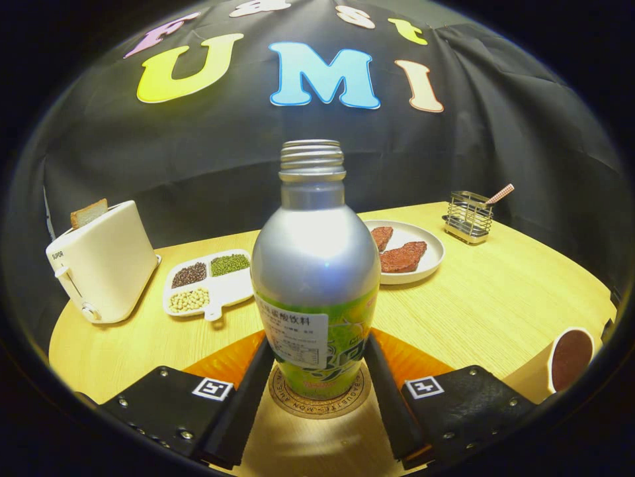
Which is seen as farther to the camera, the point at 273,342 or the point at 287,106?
the point at 287,106

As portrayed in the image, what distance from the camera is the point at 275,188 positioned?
536mm

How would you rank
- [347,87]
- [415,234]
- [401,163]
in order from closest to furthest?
[415,234] → [347,87] → [401,163]

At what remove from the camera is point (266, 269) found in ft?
0.277

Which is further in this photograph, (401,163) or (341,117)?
(401,163)

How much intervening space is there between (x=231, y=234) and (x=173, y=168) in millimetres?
253

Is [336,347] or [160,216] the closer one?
[336,347]

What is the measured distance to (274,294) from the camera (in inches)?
3.28

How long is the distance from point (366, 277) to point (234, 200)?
0.500 meters

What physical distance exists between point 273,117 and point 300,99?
95mm

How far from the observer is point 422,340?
18.7cm

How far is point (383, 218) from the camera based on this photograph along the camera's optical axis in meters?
0.537

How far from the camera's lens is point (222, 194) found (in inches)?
19.46

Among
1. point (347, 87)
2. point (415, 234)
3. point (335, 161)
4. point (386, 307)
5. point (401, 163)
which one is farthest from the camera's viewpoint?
point (401, 163)

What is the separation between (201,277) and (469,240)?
506 millimetres

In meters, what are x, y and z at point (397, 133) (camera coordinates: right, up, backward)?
(0.255, 0.390, -0.588)

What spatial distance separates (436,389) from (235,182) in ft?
1.820

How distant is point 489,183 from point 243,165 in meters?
1.036

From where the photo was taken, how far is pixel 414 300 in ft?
0.806

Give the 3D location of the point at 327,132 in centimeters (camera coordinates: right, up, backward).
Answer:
(2.6, 33.1, -52.3)

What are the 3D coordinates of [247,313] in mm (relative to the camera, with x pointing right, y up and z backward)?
(-87, -104, -243)

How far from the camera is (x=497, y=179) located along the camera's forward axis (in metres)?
0.700

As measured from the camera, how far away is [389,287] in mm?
274
